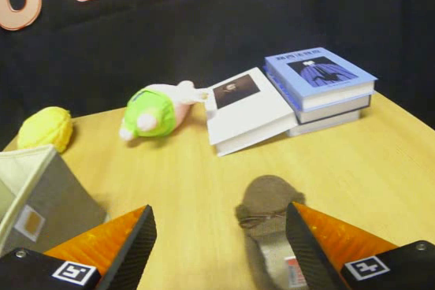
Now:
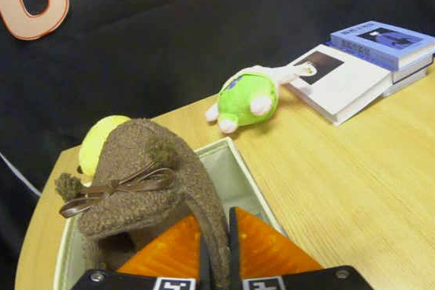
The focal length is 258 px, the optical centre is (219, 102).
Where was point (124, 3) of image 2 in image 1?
[85, 7]
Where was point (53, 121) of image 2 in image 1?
[25, 101]
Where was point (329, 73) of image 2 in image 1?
[239, 100]
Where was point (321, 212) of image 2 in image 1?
hidden
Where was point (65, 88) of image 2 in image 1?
[33, 77]
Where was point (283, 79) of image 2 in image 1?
[184, 100]
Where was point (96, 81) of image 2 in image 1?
[57, 75]
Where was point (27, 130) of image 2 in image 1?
[3, 108]
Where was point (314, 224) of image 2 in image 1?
hidden
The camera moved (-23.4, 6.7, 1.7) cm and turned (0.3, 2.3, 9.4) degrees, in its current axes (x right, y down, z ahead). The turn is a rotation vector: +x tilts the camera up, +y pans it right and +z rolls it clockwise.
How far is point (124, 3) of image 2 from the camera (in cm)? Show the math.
Match in image 1: (85, 7)
Lens distortion: too large to triangulate
Depth ≈ 67.0 cm
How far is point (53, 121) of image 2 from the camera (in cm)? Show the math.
Match in image 1: (25, 101)
Lens distortion: too large to triangulate
Depth ≈ 78.8 cm
